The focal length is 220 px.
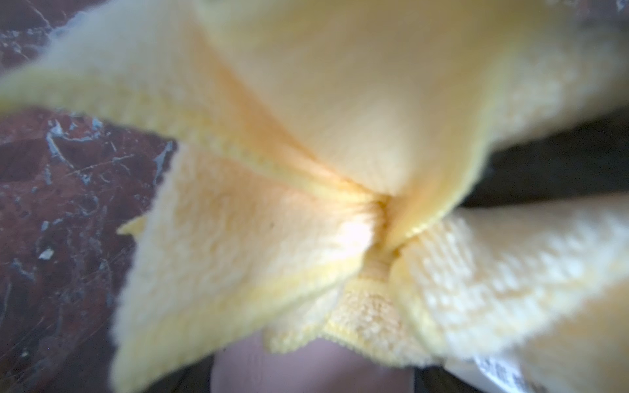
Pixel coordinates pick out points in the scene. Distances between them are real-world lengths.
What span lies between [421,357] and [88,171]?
0.16m

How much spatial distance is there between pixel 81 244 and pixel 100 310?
0.03 m

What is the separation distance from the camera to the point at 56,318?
0.332 feet

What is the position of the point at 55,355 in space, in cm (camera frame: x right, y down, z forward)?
(-11.7, 6.8, 9.9)

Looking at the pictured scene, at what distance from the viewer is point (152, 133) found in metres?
0.11

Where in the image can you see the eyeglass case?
[313, 369]

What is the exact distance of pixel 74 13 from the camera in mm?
120

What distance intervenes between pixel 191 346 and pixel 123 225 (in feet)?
0.29

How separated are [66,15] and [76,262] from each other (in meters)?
0.12

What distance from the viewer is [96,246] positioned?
0.346 feet

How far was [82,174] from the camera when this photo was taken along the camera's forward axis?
0.11 metres

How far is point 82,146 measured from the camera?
0.11 metres

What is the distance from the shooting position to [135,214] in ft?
0.35

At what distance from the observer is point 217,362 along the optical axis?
0.245 feet

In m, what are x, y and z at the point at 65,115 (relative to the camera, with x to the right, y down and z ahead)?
(-0.128, -0.038, 0.113)
